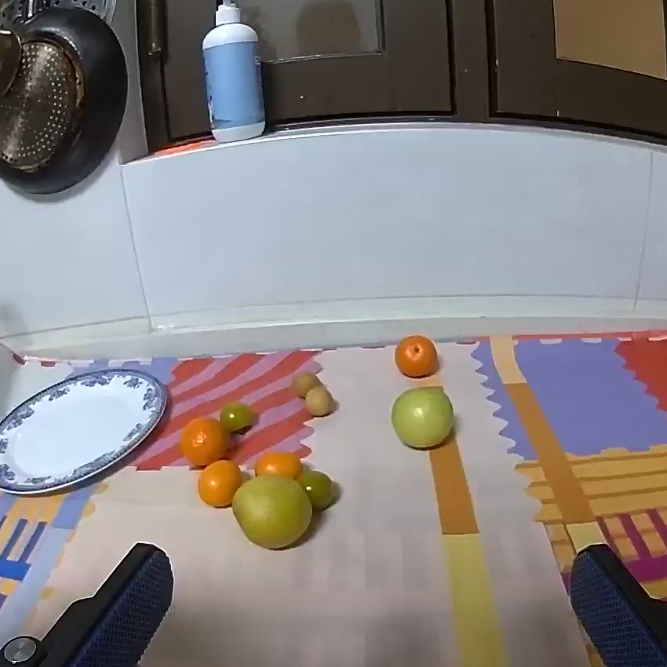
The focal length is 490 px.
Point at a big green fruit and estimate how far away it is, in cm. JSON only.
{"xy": [423, 417], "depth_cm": 37.6}
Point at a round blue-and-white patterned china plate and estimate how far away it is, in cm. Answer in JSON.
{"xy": [65, 435], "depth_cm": 43.0}
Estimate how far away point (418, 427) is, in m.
0.377
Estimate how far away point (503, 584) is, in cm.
27.4
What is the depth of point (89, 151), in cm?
40.3
